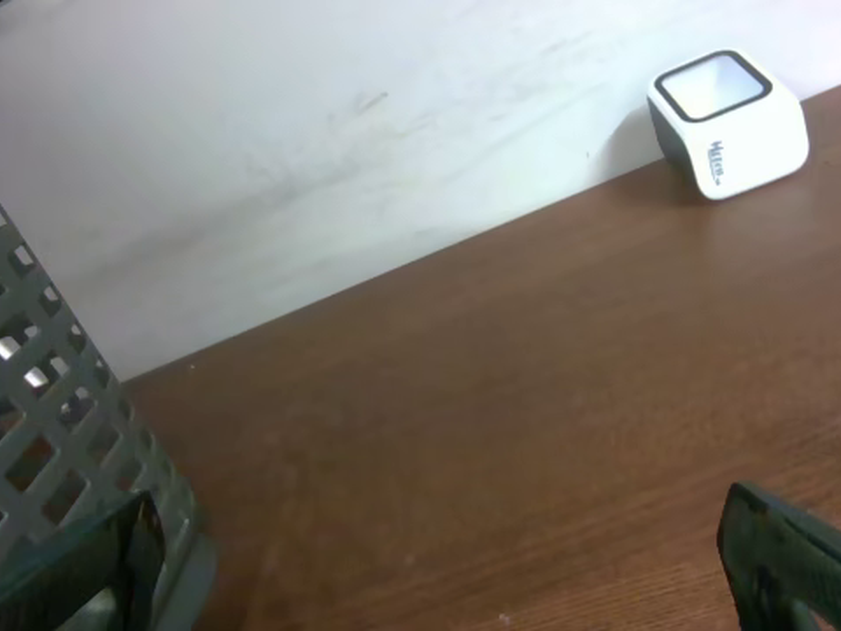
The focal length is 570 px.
Query: Would a 2 in advance of the TCP along its approach vector fall short of the grey basket seen at x=20, y=444? Write 1 for yes and 0 for no.
Result: 1
Query: Work out how far left or right the grey basket seen at x=20, y=444 is from the claw. (in inches) Reply in plain English.
Result: 7.1 in to the left, approximately.
